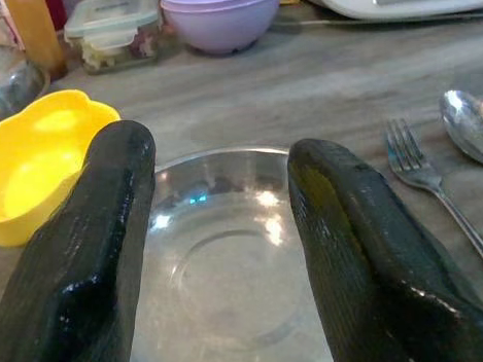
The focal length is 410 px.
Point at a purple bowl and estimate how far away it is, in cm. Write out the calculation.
Position in the image: (218, 31)
Edges: (176, 32), (273, 17)
Apparent size = sqrt((273 - 176)**2 + (32 - 17)**2) = 98 px
Physical size ~ 11.5 cm
Depth = focal length * physical size / apparent size = 410 * 11.5 / 98 = 48.1 cm
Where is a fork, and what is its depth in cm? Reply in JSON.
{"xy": [409, 164], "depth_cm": 27.7}
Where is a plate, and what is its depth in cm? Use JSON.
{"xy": [226, 303], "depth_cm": 21.2}
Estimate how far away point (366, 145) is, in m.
0.305
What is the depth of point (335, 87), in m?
0.390
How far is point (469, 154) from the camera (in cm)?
27.3
